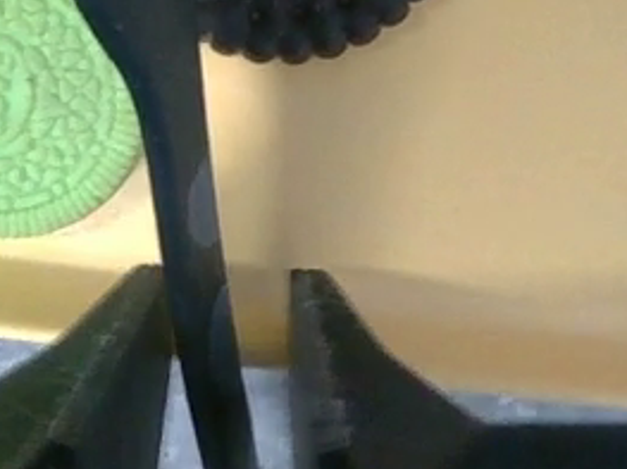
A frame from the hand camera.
[request] The spot at pixel x=1, y=370 — depth?
[reply] around 17 centimetres
[request] I'd like the distance from the camera to the spot at pixel x=399, y=127.
[reply] around 15 centimetres
[request] Camera distance of the spot at pixel x=432, y=1?
[reply] around 14 centimetres
[request] I want to know how far the spot at pixel x=60, y=105 is from the camera.
[reply] around 14 centimetres
[request] I'd like the distance from the camera to the spot at pixel x=494, y=179.
[reply] around 15 centimetres
